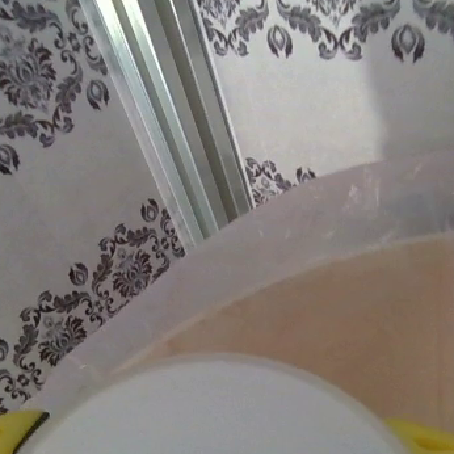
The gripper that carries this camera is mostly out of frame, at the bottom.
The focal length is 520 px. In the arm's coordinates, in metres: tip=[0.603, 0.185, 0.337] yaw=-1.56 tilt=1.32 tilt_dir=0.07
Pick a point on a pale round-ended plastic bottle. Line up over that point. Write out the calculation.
Pale round-ended plastic bottle: at (214, 446)
Going straight down, the gripper lands at: (209, 440)
Error right in the picture ≈ 0.007 m
Error up in the picture ≈ -0.015 m
Picture right, in the arm's axes = (cos(yaw), sin(yaw)) = (cos(-1.56), sin(-1.56)) = (0.011, -1.000)
Picture up, in the arm's axes = (-sin(yaw), cos(yaw)) = (1.000, 0.011)
Move = error right · picture right + error up · picture up = 0.007 · (0.011, -1.000) + (-0.015) · (1.000, 0.011) = (-0.015, -0.007) m
Target = tip + move = (0.603, 0.185) + (-0.015, -0.007) = (0.588, 0.178) m
Distance to move = √((-0.015)² + (-0.007)²) = 0.017 m
Lined up before the move (within 0.02 m)? 0.017 < 0.02, so yes
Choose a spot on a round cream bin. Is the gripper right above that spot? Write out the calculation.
Round cream bin: at (424, 314)
Going straight down, the gripper lands at: (209, 440)
Error right in the picture ≈ 0.055 m
Error up in the picture ≈ 0.052 m
Picture right, in the arm's axes = (cos(yaw), sin(yaw)) = (cos(-1.56), sin(-1.56)) = (0.011, -1.000)
Picture up, in the arm's axes = (-sin(yaw), cos(yaw)) = (1.000, 0.011)
Move = error right · picture right + error up · picture up = 0.055 · (0.011, -1.000) + 0.052 · (1.000, 0.011) = (0.053, -0.054) m
Target = tip + move = (0.603, 0.185) + (0.053, -0.054) = (0.656, 0.131) m
Distance to move = √(0.053² + (-0.054)²) = 0.076 m
Lined up (within 0.02 m)? 0.076 ≥ 0.02, so no
